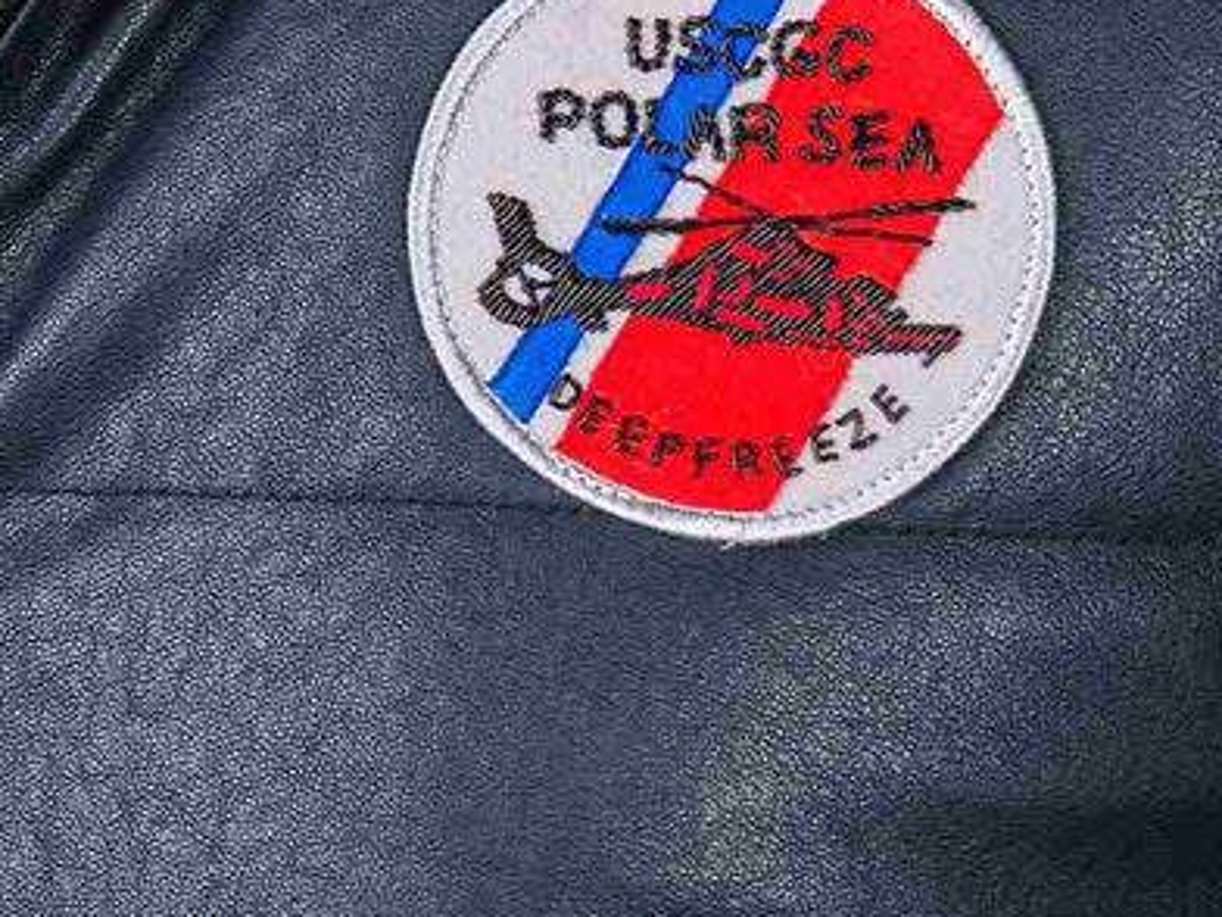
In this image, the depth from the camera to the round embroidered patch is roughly 55 centimetres.
